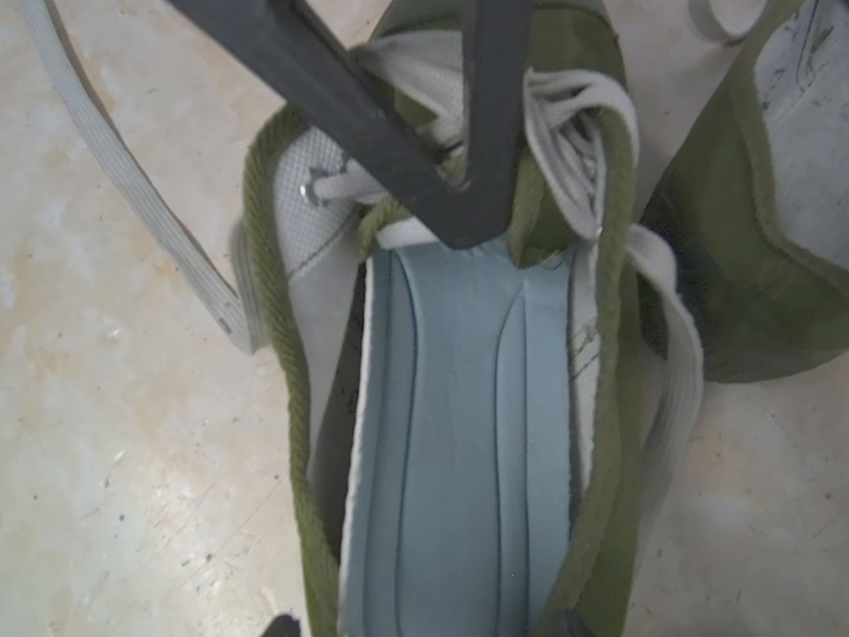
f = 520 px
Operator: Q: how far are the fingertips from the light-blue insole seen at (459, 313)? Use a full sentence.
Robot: The gap between the jaw tips and the light-blue insole seen at (459, 313) is about 73 millimeters.
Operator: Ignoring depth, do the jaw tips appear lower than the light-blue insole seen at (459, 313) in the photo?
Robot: Yes.
